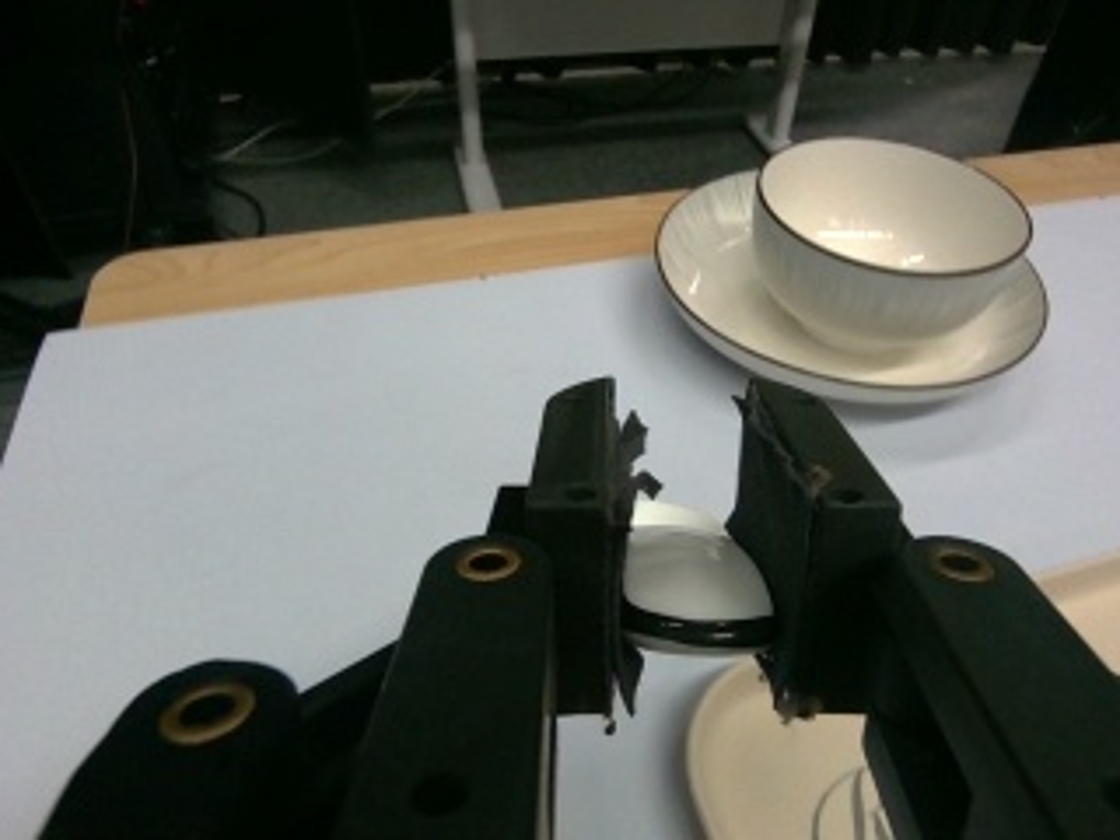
How far should the jaws open to grab the bowl? Answer in a sentence.
Measured across, the bowl comes to 0.109 m.

what depth is the saucer near [729, 309] at
Answer in a sentence.
Relative to the camera, the saucer near [729, 309] sits at a depth of 0.364 m.

